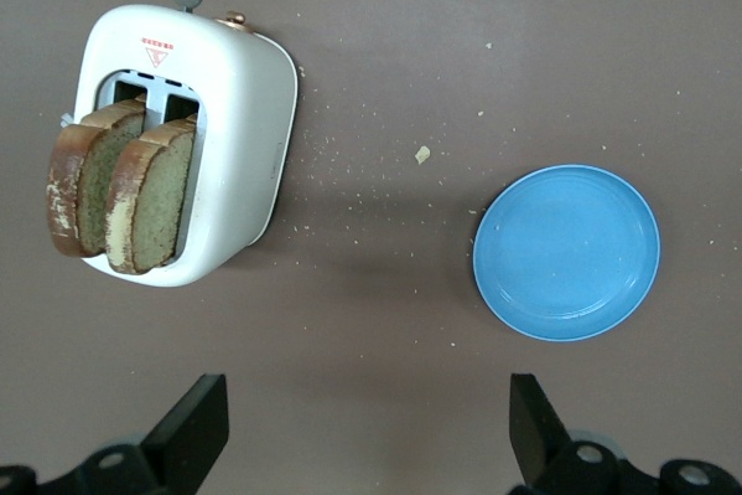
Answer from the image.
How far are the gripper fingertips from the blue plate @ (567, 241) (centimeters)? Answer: 41.0 cm from the fingertips.
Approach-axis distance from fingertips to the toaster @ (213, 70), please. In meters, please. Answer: That'd be 0.203 m.
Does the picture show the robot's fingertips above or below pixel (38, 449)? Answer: The robot's fingertips appear above pixel (38, 449) in the picture.
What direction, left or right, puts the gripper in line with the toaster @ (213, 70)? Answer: For the toaster @ (213, 70), it's left.
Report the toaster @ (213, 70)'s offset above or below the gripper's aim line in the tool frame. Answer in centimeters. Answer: The gripper should go 14.3 cm up.
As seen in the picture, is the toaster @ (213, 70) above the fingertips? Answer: Yes.
